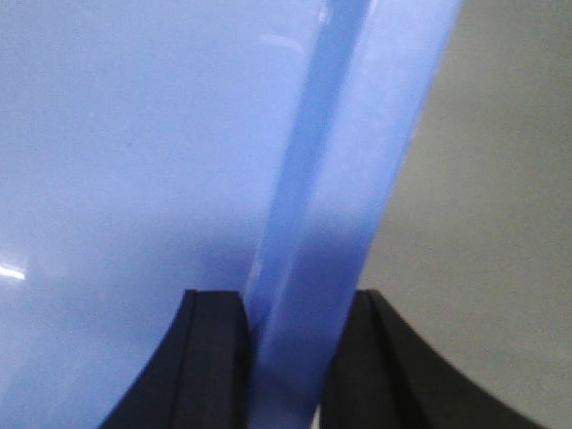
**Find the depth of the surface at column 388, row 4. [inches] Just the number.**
3.3

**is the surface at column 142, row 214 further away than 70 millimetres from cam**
yes

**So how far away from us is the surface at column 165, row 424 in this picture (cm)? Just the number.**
7.1

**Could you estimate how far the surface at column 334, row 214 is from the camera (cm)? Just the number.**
9.4

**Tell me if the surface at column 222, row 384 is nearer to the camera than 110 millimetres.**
yes

